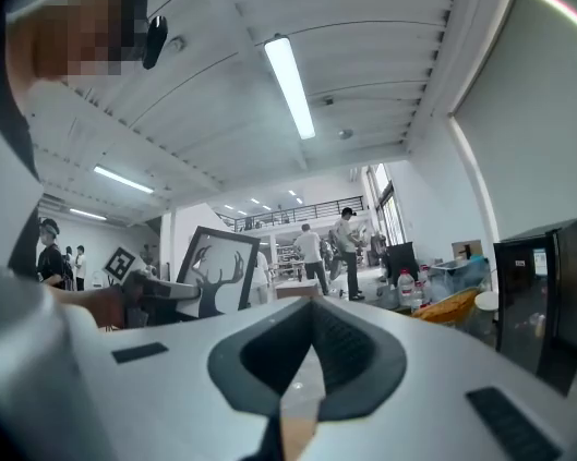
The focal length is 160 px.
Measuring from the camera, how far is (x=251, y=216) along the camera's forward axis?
5.44 m

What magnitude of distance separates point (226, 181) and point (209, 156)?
0.89m

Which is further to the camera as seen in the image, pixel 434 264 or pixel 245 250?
pixel 434 264

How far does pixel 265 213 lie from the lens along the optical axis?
548.3 cm

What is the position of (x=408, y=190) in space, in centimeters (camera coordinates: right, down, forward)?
(244.0, -79.8, 275.2)

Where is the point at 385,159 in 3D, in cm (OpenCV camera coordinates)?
(172.7, -126.7, 246.0)

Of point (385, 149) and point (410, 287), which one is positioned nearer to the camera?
point (410, 287)

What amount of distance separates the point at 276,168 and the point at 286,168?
201 mm

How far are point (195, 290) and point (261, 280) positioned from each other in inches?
96.81

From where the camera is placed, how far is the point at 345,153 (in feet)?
8.64

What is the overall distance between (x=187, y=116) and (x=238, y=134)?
718mm

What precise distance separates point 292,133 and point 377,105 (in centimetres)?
120.2

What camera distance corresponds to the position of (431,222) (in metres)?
2.11

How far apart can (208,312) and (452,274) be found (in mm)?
1876

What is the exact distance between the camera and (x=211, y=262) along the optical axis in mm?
341

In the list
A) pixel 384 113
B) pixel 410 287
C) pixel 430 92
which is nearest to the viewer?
pixel 430 92

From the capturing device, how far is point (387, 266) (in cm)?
267.6

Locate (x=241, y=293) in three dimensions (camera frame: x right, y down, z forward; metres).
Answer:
(-0.095, 0.126, 0.320)

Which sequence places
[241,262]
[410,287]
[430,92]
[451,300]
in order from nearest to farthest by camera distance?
1. [241,262]
2. [451,300]
3. [430,92]
4. [410,287]

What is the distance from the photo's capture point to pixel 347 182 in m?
5.11

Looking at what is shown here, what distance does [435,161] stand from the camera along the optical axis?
1644 millimetres

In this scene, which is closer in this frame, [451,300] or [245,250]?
[245,250]

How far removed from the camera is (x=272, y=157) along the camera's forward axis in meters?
2.70
